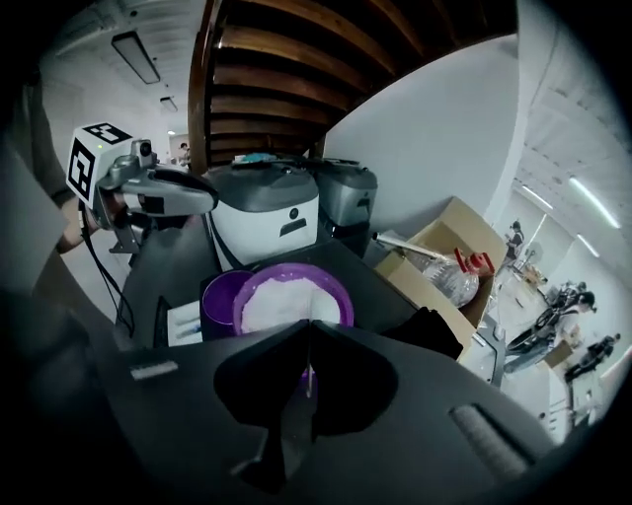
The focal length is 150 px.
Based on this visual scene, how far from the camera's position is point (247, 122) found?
1082mm

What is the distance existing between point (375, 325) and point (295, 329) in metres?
0.33

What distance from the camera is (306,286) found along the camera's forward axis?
26.8 cm

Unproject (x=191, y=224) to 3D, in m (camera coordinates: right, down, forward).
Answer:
(-2.008, -0.366, 2.041)

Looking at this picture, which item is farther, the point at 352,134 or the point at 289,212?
the point at 352,134

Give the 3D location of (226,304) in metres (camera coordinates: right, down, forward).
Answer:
(-0.213, 0.142, 0.323)

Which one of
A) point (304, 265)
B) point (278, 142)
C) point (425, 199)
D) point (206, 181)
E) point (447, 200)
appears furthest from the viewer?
point (278, 142)

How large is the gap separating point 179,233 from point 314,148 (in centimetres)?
232.0

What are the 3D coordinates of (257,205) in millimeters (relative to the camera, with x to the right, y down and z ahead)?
(-200, -147, 505)

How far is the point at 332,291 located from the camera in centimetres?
24.6

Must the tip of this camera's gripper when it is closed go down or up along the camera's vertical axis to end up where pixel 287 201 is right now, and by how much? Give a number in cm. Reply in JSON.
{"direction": "up", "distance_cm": 23.3}

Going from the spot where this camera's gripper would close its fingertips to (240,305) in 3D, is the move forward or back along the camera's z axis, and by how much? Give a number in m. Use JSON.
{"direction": "forward", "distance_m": 0.094}

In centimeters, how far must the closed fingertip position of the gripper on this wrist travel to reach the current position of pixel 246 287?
14.3

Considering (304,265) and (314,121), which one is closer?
(304,265)

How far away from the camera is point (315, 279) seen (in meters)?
0.26

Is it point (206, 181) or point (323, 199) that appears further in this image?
point (323, 199)

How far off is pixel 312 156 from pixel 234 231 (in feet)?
5.52

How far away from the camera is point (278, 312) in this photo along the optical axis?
0.24m

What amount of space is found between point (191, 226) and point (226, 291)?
95.71 inches

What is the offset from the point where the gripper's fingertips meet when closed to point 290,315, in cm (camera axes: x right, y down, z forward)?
(-3.1, 6.2, 12.9)

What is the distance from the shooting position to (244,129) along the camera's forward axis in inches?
43.82

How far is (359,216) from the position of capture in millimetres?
1132

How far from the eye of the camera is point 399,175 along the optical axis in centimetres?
107.8

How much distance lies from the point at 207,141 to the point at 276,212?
1.33 m

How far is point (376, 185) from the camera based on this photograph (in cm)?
108.8

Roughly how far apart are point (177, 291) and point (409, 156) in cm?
238.0

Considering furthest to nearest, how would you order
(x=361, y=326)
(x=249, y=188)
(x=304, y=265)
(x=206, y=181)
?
(x=249, y=188), (x=361, y=326), (x=304, y=265), (x=206, y=181)
